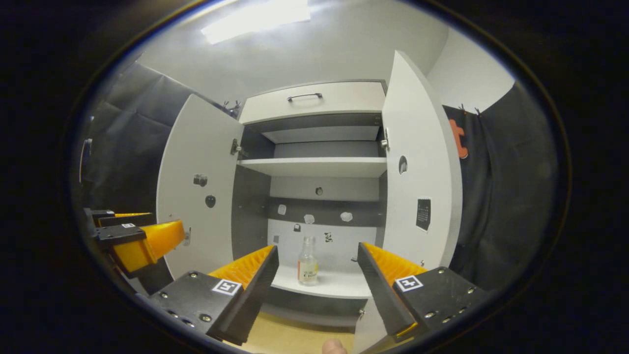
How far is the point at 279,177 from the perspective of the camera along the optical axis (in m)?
0.759

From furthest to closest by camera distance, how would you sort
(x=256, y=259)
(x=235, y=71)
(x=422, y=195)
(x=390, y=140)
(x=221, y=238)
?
1. (x=235, y=71)
2. (x=221, y=238)
3. (x=390, y=140)
4. (x=422, y=195)
5. (x=256, y=259)

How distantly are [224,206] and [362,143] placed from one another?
623 millimetres

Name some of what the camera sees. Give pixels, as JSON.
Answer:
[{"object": "small clear bottle", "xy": [307, 268]}]

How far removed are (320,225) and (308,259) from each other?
0.242 metres

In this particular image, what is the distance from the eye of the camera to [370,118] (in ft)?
1.431

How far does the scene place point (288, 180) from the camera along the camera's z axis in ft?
2.451

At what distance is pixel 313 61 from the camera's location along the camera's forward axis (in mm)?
1102

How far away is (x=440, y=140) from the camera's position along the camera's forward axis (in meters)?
0.122

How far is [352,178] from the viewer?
2.224 feet

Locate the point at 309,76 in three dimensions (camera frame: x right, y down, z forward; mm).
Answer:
(-59, -1155, 1234)

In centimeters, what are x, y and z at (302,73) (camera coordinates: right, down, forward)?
(-12.3, -116.4, 118.0)

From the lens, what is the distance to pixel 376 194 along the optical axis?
2.114ft

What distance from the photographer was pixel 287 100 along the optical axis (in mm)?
472

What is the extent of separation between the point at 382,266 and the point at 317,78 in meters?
1.702

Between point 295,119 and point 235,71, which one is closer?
point 295,119

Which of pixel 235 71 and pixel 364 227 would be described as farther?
pixel 235 71

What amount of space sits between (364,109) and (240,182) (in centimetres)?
48.6
